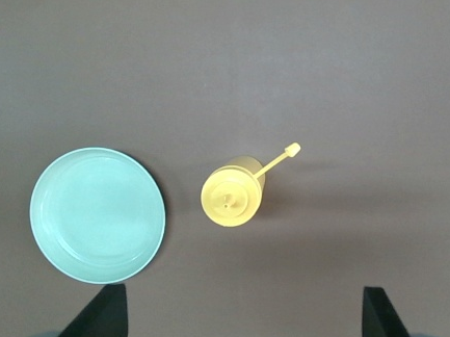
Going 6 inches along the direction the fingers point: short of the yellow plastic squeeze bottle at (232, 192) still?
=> Yep.
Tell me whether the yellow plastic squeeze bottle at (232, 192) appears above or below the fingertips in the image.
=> Above.
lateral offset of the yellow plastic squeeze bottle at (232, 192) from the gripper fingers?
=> Left 3.0 centimeters.
